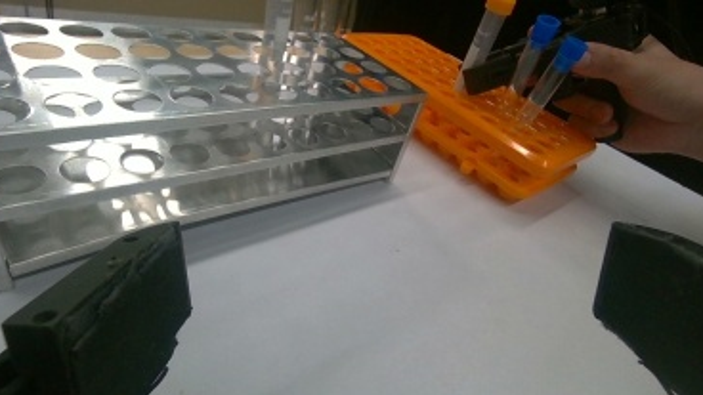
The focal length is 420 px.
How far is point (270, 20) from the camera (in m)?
0.264
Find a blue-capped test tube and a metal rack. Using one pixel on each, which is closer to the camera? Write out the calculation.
Blue-capped test tube: at (574, 46), depth ≈ 27.6 cm
Metal rack: at (127, 126), depth ≈ 16.0 cm
Depths: 16.0 < 27.6
Closer to the camera: metal rack
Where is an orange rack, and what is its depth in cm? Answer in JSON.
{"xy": [518, 157], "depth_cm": 31.5}
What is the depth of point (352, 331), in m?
0.205
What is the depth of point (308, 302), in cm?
21.1
